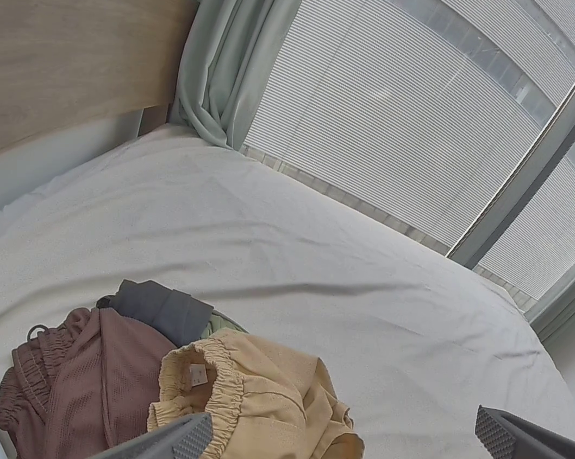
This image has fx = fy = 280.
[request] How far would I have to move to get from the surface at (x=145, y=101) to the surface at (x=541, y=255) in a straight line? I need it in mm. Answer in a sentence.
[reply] The distance from the surface at (x=145, y=101) to the surface at (x=541, y=255) is 2061 mm.
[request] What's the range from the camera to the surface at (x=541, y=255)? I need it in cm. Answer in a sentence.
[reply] The surface at (x=541, y=255) appears at a camera distance of 124.7 cm.
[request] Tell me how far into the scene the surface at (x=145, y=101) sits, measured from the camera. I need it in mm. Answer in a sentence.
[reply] The z-distance from the camera to the surface at (x=145, y=101) is 885 mm.
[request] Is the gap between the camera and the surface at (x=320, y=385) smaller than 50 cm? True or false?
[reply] true
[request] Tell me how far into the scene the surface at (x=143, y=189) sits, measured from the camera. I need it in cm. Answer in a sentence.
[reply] The depth of the surface at (x=143, y=189) is 67.2 cm.
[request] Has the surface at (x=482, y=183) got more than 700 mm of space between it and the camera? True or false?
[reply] true
